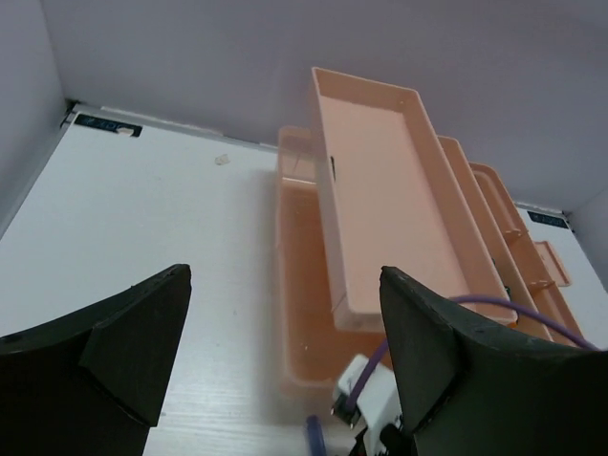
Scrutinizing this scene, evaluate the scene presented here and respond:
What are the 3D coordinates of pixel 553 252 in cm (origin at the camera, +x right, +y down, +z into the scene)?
(43.4, 4.3, 65.3)

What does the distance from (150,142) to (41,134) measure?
0.17 metres

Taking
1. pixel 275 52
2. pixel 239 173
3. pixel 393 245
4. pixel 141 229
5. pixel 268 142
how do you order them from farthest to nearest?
pixel 268 142 > pixel 239 173 > pixel 275 52 > pixel 141 229 > pixel 393 245

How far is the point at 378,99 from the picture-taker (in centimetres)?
57.3

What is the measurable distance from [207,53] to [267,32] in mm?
107

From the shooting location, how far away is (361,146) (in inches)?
19.94

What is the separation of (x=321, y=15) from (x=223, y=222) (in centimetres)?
35.7

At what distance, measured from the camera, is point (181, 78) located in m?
0.66

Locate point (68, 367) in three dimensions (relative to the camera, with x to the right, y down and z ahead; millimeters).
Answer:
(-46, 27, 71)

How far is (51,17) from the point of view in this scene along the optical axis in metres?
0.57

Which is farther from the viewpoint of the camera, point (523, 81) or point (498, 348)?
point (523, 81)

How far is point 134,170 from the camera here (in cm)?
62.0

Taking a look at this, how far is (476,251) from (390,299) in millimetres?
314

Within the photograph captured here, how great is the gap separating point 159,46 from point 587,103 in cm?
77.9

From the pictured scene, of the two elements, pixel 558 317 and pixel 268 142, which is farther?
pixel 268 142

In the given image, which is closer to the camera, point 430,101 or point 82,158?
point 82,158

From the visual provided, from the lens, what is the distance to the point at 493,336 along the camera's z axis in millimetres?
78

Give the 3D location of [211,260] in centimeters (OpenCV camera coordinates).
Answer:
(-13.8, 4.9, 55.9)

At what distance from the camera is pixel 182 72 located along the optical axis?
0.65m

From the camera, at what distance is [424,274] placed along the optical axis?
401 millimetres

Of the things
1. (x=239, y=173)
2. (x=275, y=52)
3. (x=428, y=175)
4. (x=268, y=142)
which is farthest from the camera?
(x=268, y=142)

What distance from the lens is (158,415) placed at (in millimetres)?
117

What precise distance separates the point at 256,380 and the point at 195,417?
0.08 m
